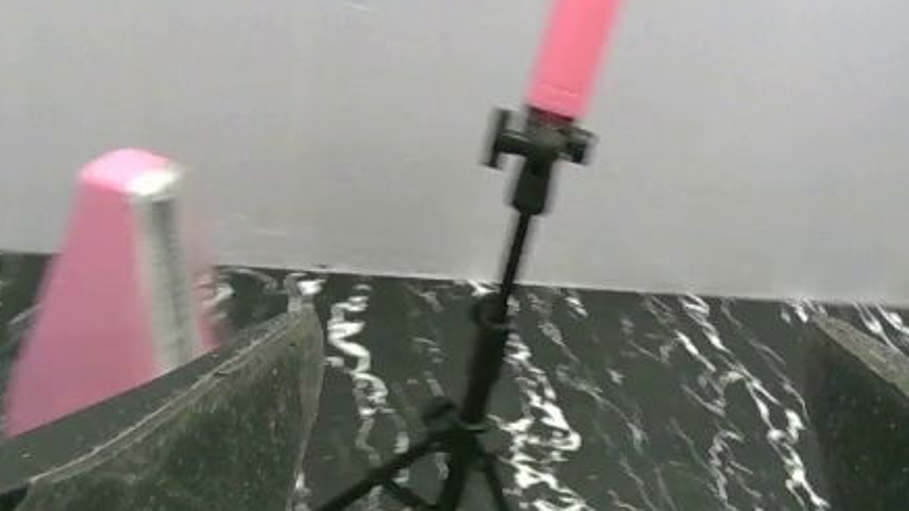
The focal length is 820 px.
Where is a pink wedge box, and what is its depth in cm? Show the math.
Location: (109, 284)
Edges: (45, 282), (211, 337)
Size in the image = √((211 - 45)² + (337 - 282)²) = 175 px
Physical size ≈ 9.3 cm
Depth = focal length · physical size / size in the image = 820 · 9.3 / 175 = 43.6 cm
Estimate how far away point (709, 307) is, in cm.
83.5
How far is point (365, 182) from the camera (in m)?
0.691
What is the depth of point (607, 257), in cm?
80.2
